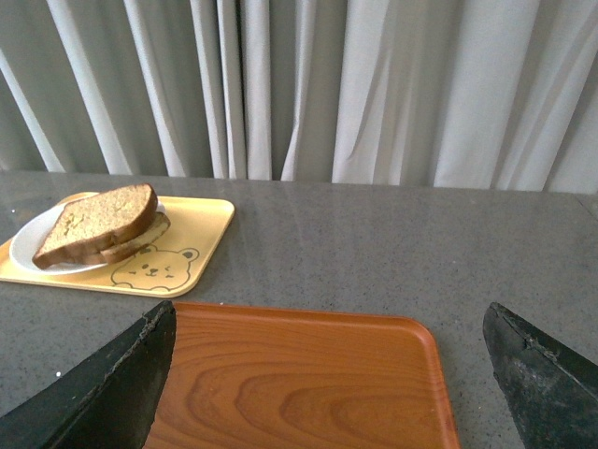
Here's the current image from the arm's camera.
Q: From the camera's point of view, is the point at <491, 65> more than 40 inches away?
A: No.
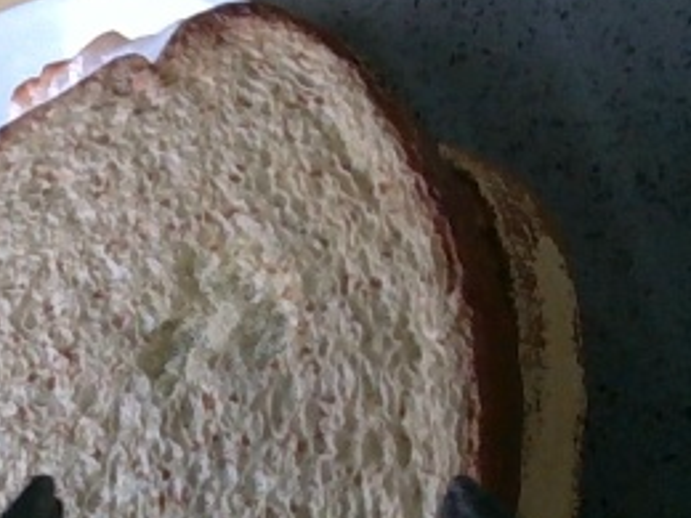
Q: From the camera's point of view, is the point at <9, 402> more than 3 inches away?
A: Yes.
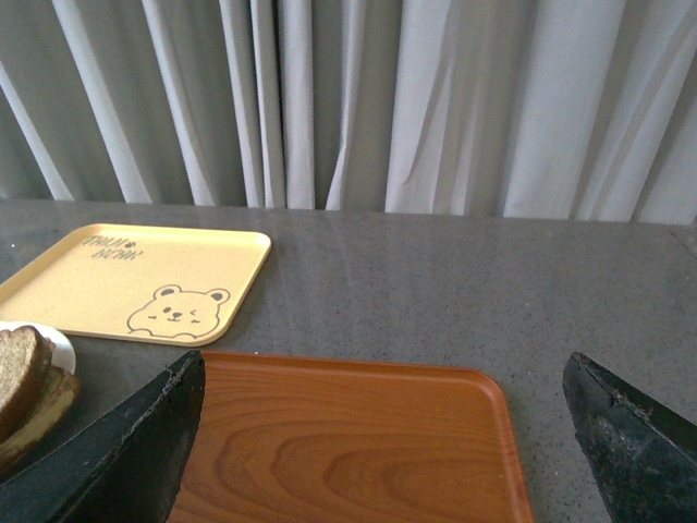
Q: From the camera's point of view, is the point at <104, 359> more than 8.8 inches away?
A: Yes.
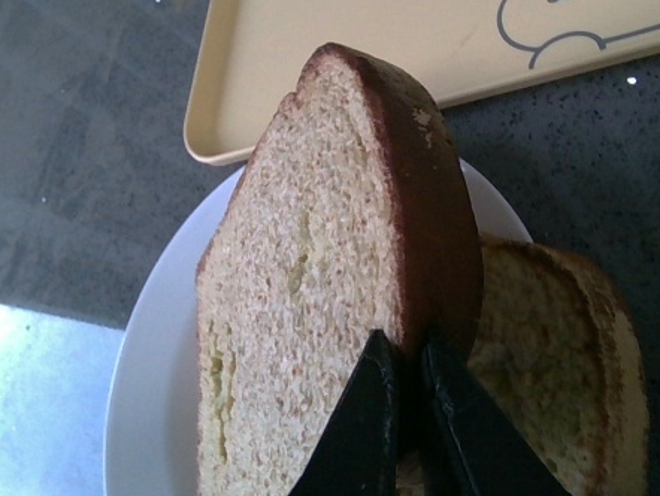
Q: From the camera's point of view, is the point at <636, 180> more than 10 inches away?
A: No.
